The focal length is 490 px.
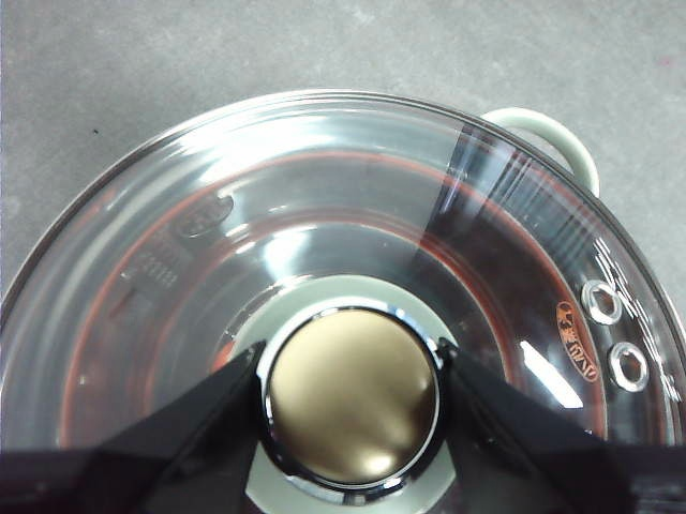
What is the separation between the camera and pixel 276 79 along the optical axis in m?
0.362

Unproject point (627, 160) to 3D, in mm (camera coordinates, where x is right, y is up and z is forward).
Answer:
(209, 74, 370)

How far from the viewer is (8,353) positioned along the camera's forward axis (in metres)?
0.172

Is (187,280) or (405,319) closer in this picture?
(405,319)

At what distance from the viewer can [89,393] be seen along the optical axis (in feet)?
0.605

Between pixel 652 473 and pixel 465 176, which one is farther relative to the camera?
pixel 465 176

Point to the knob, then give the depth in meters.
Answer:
(351, 396), 0.104 meters

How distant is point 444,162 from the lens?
0.677 feet

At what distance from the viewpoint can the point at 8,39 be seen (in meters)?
0.355

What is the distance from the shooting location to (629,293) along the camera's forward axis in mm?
187

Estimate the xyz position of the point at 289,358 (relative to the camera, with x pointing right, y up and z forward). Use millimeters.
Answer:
(-13, -22, 106)

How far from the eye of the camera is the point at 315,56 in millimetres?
371

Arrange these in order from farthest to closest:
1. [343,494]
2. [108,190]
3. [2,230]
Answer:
1. [2,230]
2. [108,190]
3. [343,494]

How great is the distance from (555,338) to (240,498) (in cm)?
13.6

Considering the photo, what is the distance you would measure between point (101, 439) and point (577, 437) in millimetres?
172

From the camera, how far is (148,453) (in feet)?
0.240

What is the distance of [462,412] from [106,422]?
148mm

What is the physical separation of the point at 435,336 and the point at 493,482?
3.6 cm
